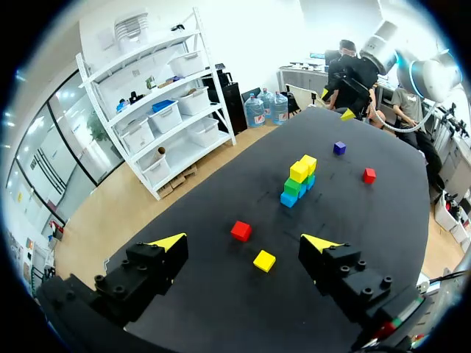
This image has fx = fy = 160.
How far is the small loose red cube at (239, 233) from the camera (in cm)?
32.9
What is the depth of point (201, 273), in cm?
27.7
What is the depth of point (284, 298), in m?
0.216
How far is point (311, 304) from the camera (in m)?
0.192
